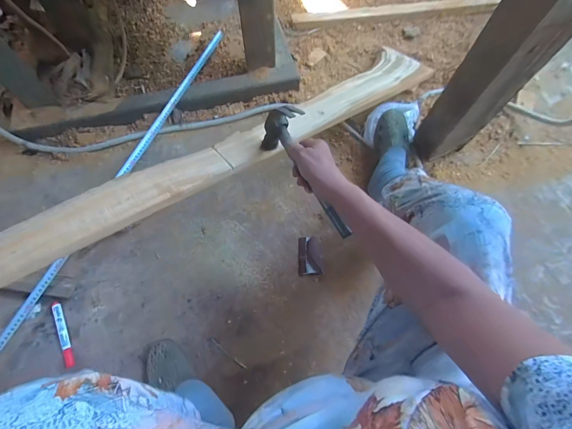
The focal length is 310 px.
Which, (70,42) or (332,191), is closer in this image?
(332,191)

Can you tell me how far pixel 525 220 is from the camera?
32.80 inches

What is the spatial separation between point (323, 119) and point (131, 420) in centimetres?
59.4

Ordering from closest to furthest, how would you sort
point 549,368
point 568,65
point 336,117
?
point 549,368 → point 336,117 → point 568,65

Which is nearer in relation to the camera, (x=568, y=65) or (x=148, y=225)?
(x=148, y=225)

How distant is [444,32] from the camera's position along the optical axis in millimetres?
1114

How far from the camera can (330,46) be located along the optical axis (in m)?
1.05

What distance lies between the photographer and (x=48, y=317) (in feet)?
2.26

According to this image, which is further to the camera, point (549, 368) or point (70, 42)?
point (70, 42)

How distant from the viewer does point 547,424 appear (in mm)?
193

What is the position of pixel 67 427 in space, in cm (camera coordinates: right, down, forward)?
(-20.8, 20.2, 29.0)

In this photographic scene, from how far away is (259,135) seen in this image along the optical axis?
0.58 metres

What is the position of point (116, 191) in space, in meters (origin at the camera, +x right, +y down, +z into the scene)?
(-0.249, -0.034, 0.439)

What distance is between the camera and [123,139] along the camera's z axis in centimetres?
88.7

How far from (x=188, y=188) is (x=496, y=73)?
0.58m

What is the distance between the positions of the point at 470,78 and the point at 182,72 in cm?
82.1

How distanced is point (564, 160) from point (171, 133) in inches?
45.15

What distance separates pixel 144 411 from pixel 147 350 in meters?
0.35

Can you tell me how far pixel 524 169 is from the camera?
88.7 cm

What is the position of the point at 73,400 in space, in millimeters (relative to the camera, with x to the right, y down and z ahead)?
(-219, 191, 313)

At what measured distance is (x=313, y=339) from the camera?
68.4 cm

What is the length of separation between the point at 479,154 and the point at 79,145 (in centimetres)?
115.6

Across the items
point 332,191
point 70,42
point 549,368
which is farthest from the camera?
point 70,42
